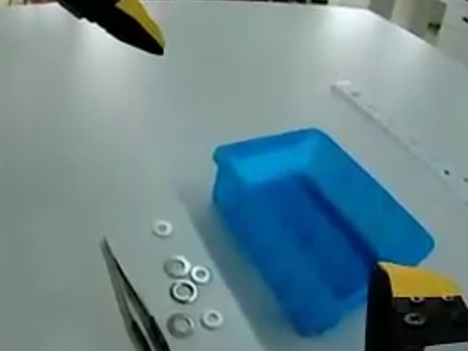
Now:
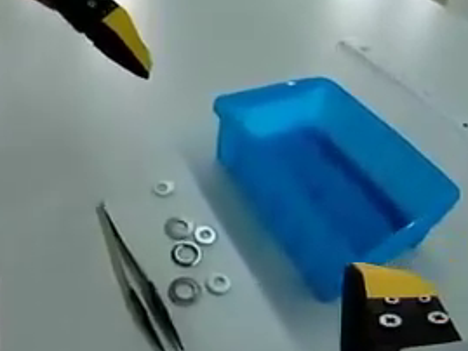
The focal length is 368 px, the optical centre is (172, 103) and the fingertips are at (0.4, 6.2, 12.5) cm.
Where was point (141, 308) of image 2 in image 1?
[143, 339]
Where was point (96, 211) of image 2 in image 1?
[100, 247]
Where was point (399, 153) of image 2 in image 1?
[381, 205]
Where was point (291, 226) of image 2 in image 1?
[280, 269]
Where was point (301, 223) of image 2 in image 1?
[290, 266]
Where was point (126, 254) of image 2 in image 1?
[129, 289]
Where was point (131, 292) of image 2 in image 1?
[133, 324]
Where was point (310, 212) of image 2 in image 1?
[298, 257]
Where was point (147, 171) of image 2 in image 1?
[146, 210]
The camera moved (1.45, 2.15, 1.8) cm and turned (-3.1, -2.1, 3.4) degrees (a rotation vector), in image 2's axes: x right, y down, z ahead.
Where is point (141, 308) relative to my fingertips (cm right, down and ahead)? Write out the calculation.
Same point in image 1: (143, 339)
Lens distortion: large, but it has little effect on this depth
Without the rotation = (143, 339) rotated by (3.1, 2.1, -3.4) degrees = (170, 312)
Disparity in x = 170 − 141 = 29 px
Pixels from centre = 170 − 172 = -2 px
Depth = (focal length × move right − pixels from centre × move ahead) ÷ disparity = (368 × 1.45 − (-2) × 1.8) ÷ 29 = (533.6 − (-3.6)) ÷ 29 = 537.2 ÷ 29 = 18.5 cm
Right of the camera ≈ -1.8 cm
Down from the camera ≈ 11.6 cm
From the fingertips = (right, down, depth) − fingertips = (-1.8, 11.6, 18.5) − (0.4, 6.2, 12.5) = (-2.2, 5.4, 6.0) cm
Would closing now pinch that exact spot? no
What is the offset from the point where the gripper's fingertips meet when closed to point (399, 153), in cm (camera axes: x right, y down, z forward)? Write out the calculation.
Same point in image 1: (381, 205)
Lens distortion: too large to triangulate
Depth ≈ 24.3 cm
Right of the camera ≈ 17.4 cm
Down from the camera ≈ 3.9 cm
From the fingertips = (right, down, depth) − fingertips = (17.4, 3.9, 24.3) − (0.4, 6.2, 12.5) = (17.0, -2.3, 11.8) cm
Would closing now pinch that exact spot? no
